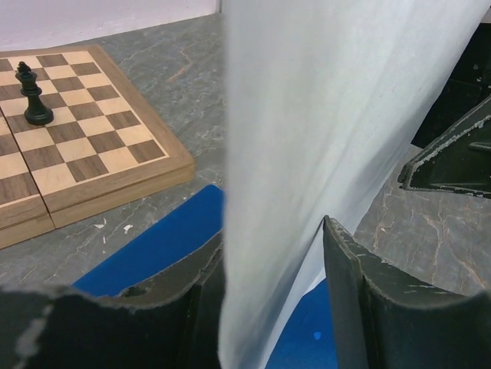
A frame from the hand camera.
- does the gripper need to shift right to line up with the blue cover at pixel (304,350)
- yes
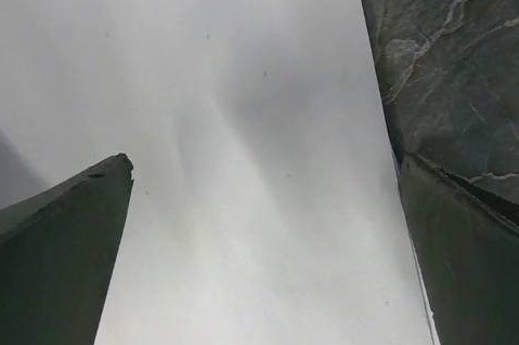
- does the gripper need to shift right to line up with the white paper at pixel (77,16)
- no
